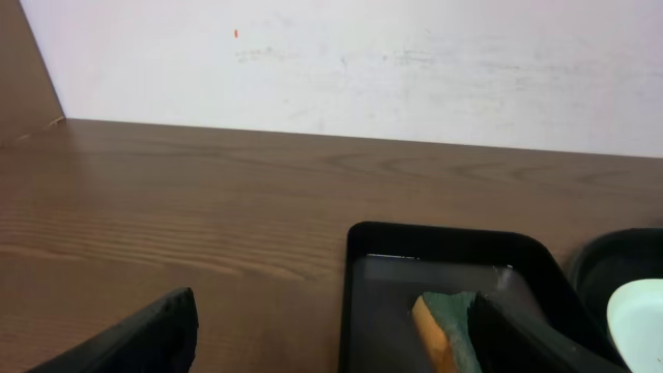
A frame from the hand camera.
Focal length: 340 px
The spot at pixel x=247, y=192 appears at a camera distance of 44 cm.
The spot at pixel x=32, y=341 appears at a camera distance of 26 cm.
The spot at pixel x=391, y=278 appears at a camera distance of 32 cm.
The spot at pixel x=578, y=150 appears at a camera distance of 58 cm.
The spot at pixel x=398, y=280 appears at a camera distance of 32 cm.
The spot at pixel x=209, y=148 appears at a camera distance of 55 cm.
